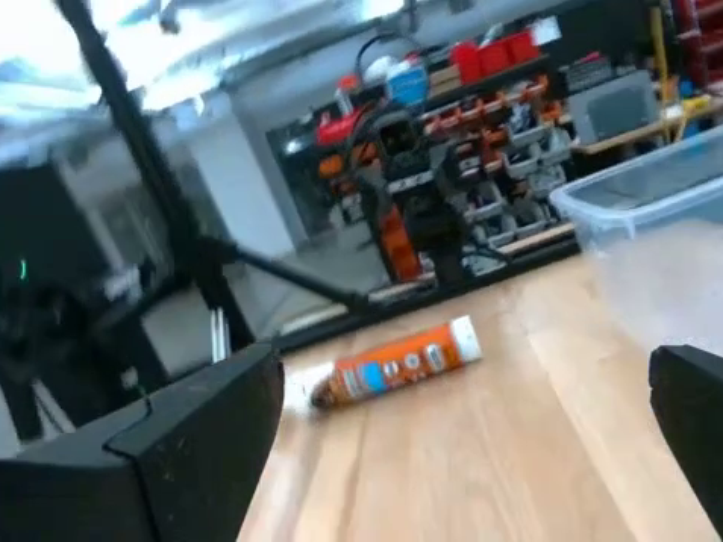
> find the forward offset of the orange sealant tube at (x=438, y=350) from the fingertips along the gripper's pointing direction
14.7 in.
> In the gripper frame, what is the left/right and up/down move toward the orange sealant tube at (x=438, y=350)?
Right by 0.4 in / down by 8.3 in.
